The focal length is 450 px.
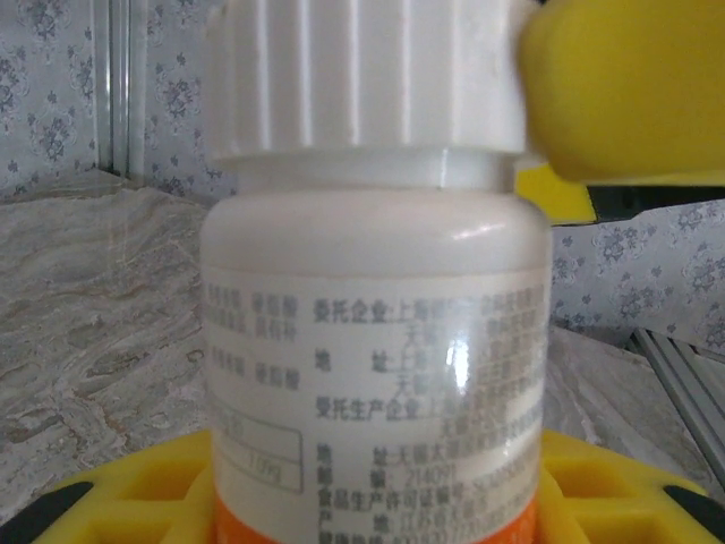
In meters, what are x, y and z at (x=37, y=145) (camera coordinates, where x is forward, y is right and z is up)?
(0.487, -0.365, 0.141)

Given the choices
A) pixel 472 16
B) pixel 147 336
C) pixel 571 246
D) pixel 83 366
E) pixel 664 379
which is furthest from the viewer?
pixel 571 246

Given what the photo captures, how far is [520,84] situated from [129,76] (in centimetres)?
63.2

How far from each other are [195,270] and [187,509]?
390mm

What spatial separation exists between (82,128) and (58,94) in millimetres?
54

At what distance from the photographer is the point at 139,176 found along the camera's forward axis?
61.5 centimetres

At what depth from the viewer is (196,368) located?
1.055 feet

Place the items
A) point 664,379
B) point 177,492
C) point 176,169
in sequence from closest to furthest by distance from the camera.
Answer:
point 177,492 < point 664,379 < point 176,169

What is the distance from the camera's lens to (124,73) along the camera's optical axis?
21.34 inches

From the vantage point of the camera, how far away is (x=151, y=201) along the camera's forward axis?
0.514 m

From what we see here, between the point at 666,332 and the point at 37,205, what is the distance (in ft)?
2.475

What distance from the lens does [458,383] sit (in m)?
0.048

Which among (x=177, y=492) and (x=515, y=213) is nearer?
(x=515, y=213)

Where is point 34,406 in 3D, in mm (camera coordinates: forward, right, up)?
(263, -199, -80)

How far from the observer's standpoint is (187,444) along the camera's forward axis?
0.248 ft

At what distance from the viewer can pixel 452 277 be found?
0.046 m

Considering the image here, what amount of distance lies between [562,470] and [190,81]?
604mm

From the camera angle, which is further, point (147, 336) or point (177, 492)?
point (147, 336)

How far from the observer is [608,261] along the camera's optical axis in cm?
55.4

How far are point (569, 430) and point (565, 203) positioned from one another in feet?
1.098

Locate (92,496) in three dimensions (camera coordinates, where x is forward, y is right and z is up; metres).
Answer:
(0.061, -0.039, -0.031)

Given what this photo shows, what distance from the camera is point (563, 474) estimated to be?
0.232 feet

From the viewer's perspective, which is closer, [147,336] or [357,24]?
[357,24]
